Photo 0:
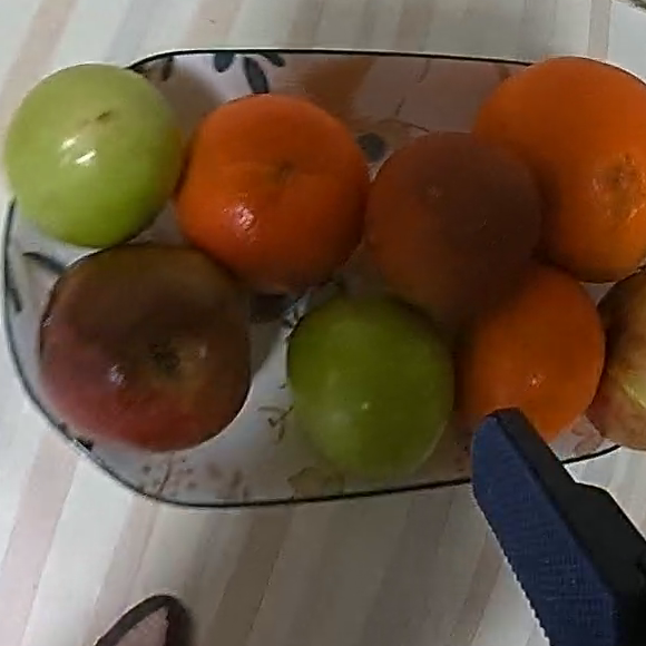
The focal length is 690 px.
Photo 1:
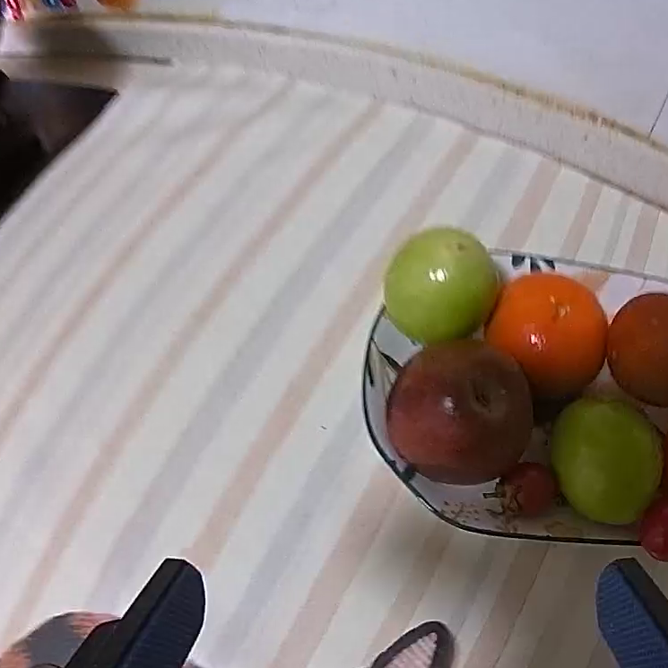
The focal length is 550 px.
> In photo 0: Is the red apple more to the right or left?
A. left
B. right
A.
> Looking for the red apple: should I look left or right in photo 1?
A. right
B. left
A.
